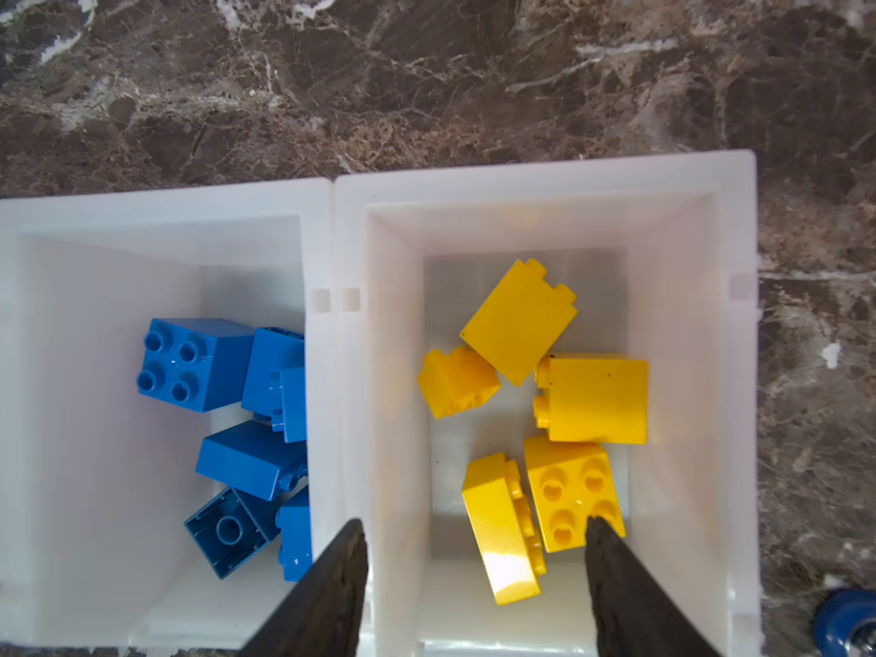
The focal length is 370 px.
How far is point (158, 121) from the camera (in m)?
0.20
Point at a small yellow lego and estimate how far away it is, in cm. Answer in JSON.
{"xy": [569, 471], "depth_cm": 14.3}
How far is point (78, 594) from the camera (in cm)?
13.7
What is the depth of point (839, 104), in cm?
16.9
